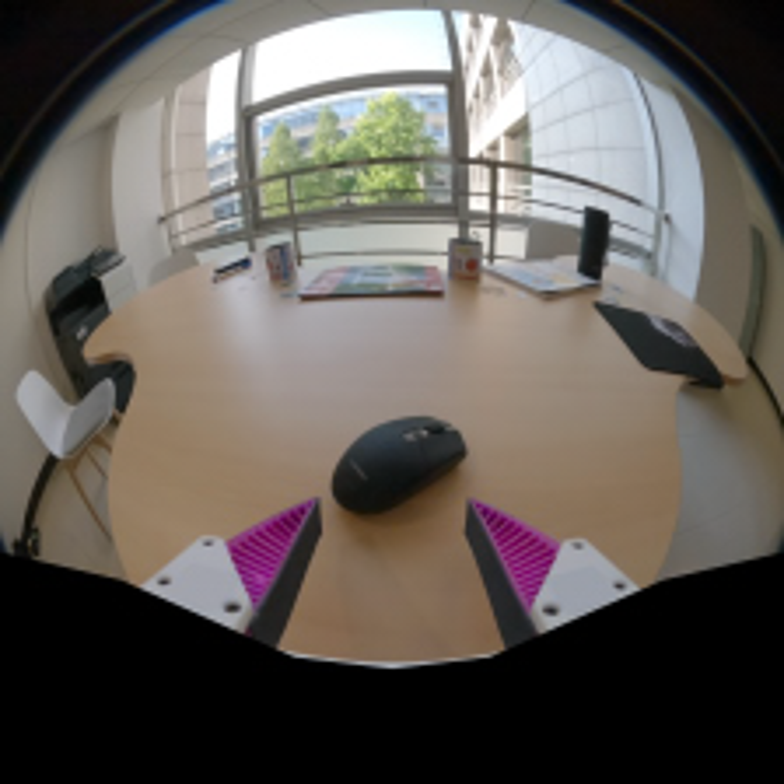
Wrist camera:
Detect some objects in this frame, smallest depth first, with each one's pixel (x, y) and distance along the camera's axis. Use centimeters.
- black computer mouse: [390, 460], 20.7 cm
- open paper booklet: [540, 278], 60.0 cm
- colorful magazine: [341, 281], 60.6 cm
- white chair: [547, 239], 128.1 cm
- white chair: [180, 260], 132.9 cm

